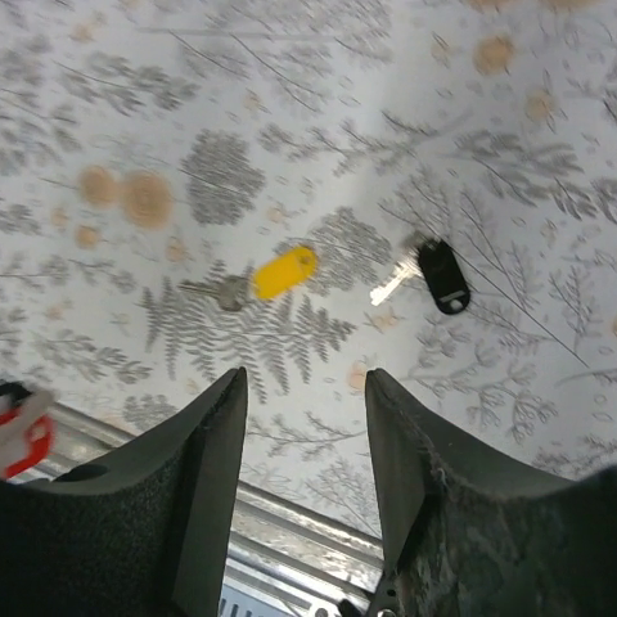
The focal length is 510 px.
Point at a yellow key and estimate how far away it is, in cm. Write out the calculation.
Pixel: (292, 269)
Edge pixels: (254, 290), (315, 254)
Size in pixels = √((315 - 254)² + (290 - 254)²) = 71 px
Physical size ≈ 4.8 cm
Distance from the camera = focal length × physical size / size in pixels = 510 × 4.8 / 71 = 34.5 cm
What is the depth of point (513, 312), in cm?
30.4
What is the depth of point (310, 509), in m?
0.368
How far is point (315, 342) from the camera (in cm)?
34.0
